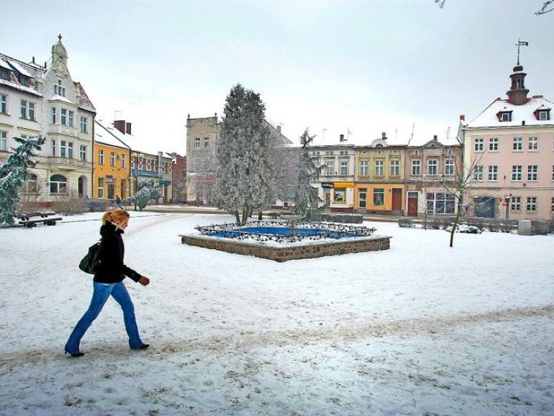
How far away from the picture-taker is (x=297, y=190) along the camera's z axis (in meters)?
27.9

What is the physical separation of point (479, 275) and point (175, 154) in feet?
185

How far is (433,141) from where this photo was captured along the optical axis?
40.2 meters

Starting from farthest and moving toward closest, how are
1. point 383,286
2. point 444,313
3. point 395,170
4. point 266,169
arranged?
point 395,170 → point 266,169 → point 383,286 → point 444,313

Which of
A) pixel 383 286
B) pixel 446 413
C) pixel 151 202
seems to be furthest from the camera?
pixel 151 202

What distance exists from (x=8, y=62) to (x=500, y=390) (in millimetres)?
38129

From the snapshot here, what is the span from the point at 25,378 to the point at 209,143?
44678 mm

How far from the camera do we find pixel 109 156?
146 feet

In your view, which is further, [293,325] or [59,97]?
[59,97]

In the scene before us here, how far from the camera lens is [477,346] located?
18.7ft

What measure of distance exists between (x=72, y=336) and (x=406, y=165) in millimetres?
40193

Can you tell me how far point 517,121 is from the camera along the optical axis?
3745cm

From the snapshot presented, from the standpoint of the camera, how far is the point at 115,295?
5212 millimetres

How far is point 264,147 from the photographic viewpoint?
80.0 ft

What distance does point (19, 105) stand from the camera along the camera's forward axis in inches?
1243

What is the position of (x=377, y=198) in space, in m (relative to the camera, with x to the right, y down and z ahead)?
(10.66, -0.97, 42.95)

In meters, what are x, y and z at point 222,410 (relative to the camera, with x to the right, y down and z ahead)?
(-0.53, 1.97, 3.98)

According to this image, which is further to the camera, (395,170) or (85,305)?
(395,170)

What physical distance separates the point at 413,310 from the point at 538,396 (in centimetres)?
321

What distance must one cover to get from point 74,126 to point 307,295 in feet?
116

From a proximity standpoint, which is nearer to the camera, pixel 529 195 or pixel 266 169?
pixel 266 169

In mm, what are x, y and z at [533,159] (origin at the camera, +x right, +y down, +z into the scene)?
(23784, -4507, 37041)

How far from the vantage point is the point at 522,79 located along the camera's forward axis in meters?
38.6
